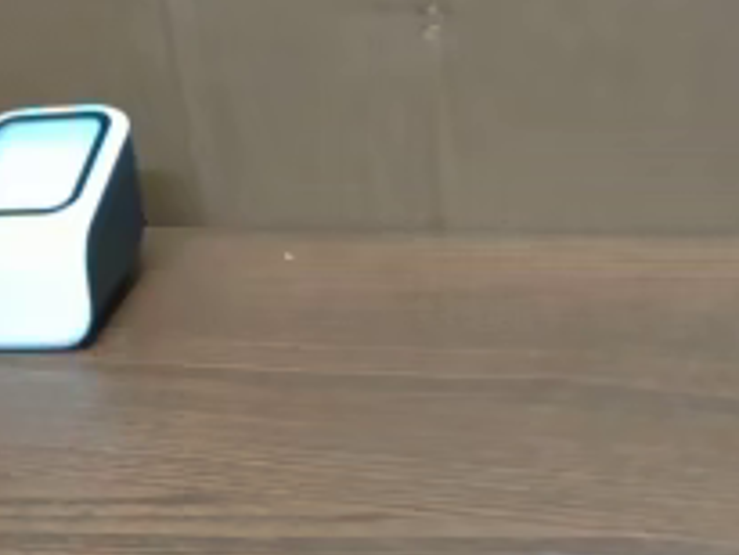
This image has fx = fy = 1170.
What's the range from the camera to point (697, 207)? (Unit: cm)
61.5 centimeters
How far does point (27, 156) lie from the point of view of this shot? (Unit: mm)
596 millimeters
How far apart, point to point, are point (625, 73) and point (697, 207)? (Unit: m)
0.080 meters
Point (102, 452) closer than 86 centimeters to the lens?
yes
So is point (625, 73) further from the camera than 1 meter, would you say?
no
